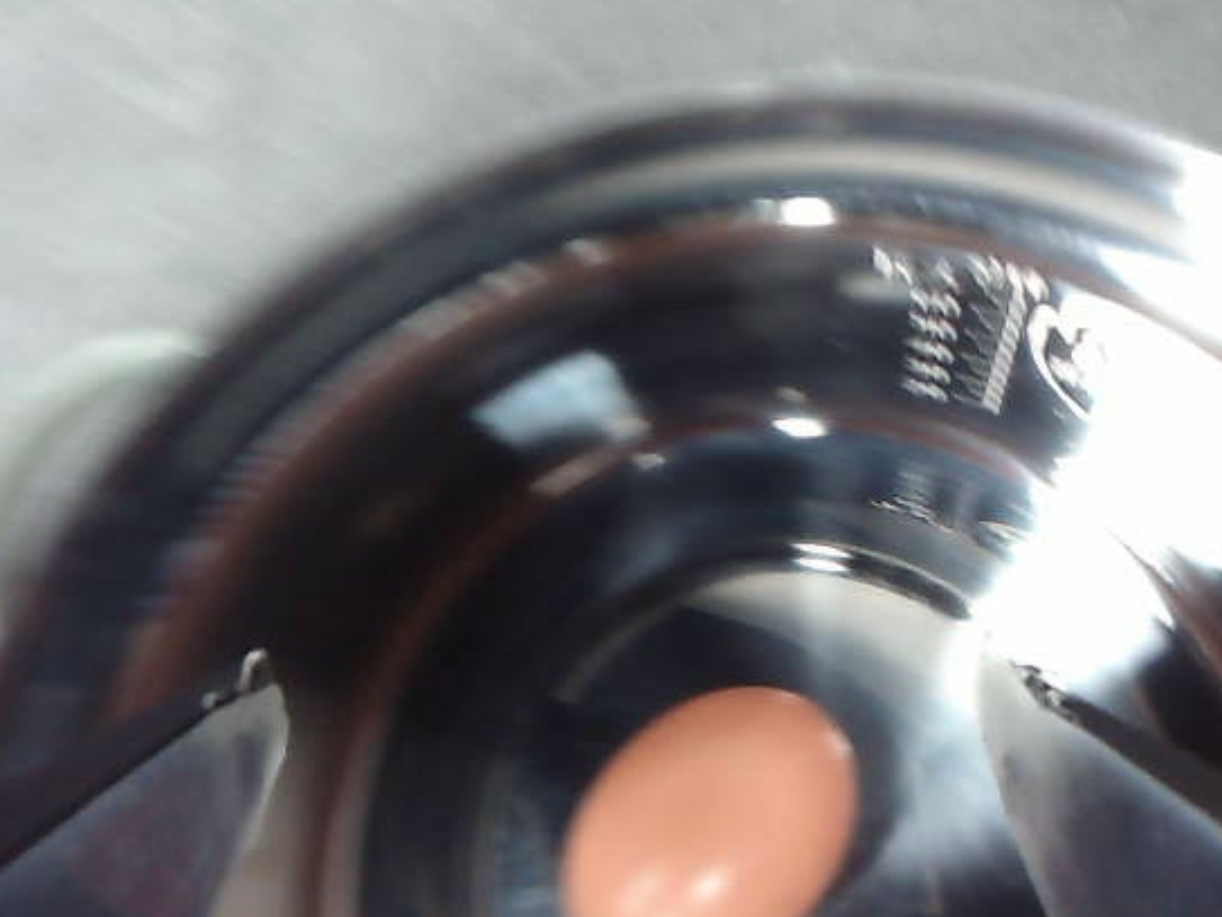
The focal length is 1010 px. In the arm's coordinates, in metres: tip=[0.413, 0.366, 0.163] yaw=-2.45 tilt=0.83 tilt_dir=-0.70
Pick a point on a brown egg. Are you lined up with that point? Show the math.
Brown egg: pixel (710, 823)
Where the gripper would land if lowered straight down: (687, 753)
Gap right in the image ≈ 0.003 m
Gap up in the image ≈ -0.012 m
Image right, in the arm's axes = (cos(yaw), sin(yaw)) = (cos(-2.45), sin(-2.45)) = (-0.770, -0.638)
Image up, in the arm's axes = (-sin(yaw), cos(yaw)) = (0.638, -0.770)
Move = gap right × image right + gap up × image up = 0.003 × (-0.770, -0.638) + (-0.012) × (0.638, -0.770) = (-0.010, 0.007) m
New position = tip + move = (0.413, 0.366) + (-0.010, 0.007) = (0.403, 0.373) m
Length of the move = √((-0.010)² + 0.007²) = 0.012 m
Lined up (within 0.02 m)? 0.012 < 0.02, so yes
